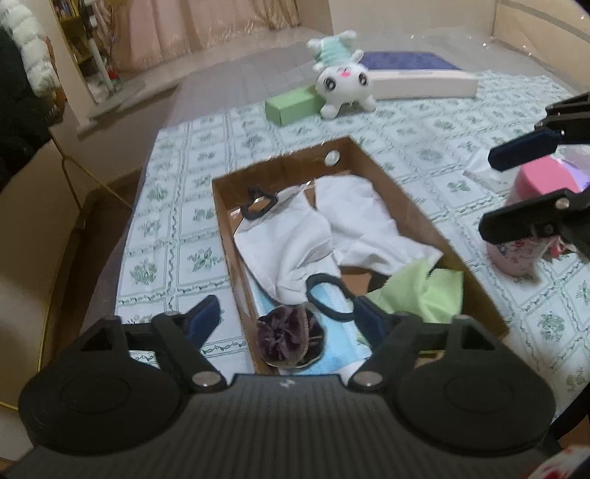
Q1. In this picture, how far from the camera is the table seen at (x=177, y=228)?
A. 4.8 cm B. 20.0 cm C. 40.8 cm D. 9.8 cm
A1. C

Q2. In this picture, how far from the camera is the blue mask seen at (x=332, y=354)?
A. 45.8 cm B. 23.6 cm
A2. B

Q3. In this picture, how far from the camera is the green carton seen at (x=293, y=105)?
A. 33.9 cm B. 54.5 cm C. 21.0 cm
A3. B

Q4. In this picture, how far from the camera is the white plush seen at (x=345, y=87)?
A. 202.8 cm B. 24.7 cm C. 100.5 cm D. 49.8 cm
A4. D

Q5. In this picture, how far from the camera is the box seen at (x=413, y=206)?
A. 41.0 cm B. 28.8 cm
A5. B

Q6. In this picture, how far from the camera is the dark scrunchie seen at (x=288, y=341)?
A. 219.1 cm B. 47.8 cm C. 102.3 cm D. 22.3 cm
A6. D

